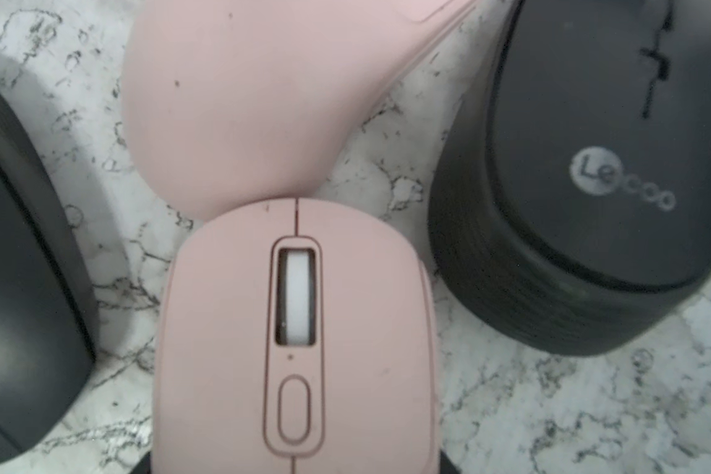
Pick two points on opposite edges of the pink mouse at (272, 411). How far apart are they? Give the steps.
Real size ≈ 4.8 cm
Edges: (154, 411), (436, 411)
Size in the image = 436 - 154 = 282 px
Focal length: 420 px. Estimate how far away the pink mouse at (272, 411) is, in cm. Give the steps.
Depth = focal length · real size / size in the image = 420 · 4.8 / 282 = 7.1 cm
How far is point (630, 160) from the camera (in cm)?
8.1
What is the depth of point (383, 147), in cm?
11.3
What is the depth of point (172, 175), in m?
0.091
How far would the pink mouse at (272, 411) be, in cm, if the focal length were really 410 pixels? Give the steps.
Depth = focal length · real size / size in the image = 410 · 4.8 / 282 = 7.0 cm
